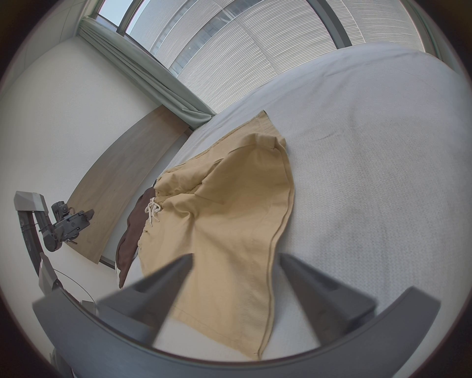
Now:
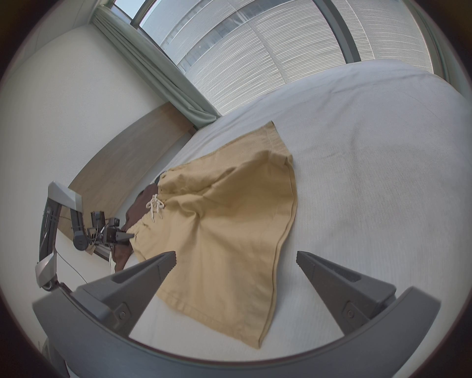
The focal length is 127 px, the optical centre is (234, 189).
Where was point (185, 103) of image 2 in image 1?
[178, 104]
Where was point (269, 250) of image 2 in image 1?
[262, 249]
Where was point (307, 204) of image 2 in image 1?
[306, 191]
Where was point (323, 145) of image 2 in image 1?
[319, 127]
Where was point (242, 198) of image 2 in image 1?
[234, 192]
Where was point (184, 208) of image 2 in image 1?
[178, 208]
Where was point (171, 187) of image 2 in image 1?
[166, 189]
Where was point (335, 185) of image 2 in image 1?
[337, 167]
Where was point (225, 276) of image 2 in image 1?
[219, 280]
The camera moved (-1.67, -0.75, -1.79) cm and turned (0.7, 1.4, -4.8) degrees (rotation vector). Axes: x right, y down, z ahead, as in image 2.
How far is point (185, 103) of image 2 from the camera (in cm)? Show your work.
In image 1: (178, 104)
Lens distortion: too large to triangulate
Depth ≈ 103.5 cm
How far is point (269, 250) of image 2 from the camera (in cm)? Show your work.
In image 1: (262, 249)
Lens distortion: too large to triangulate
Depth ≈ 11.6 cm
